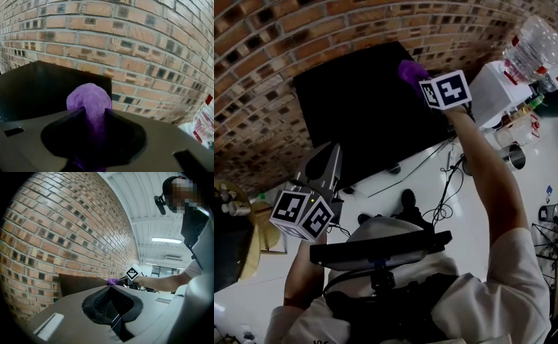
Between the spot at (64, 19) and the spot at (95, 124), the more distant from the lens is the spot at (64, 19).
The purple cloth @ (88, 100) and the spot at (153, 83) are 33.9 cm apart.
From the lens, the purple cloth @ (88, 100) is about 10.6 cm away.
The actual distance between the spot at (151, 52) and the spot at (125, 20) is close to 15.8 cm.
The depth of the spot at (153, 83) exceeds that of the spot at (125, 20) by 13.7 cm.
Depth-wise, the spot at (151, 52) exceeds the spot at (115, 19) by 6.3 cm.
